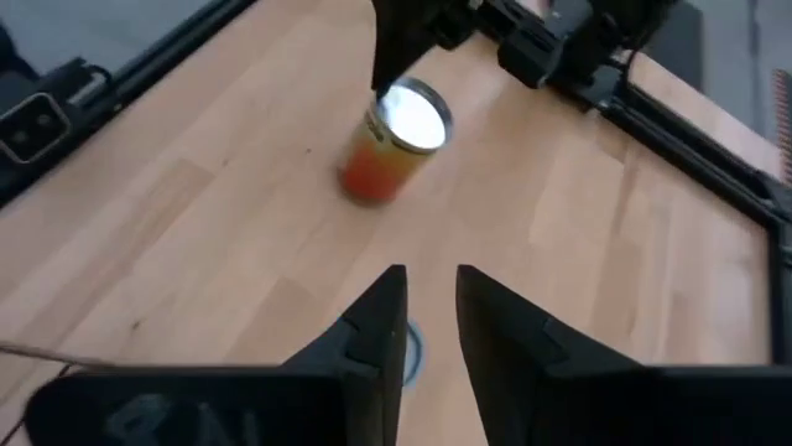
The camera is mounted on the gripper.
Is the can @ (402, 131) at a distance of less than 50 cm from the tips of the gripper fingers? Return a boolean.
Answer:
True
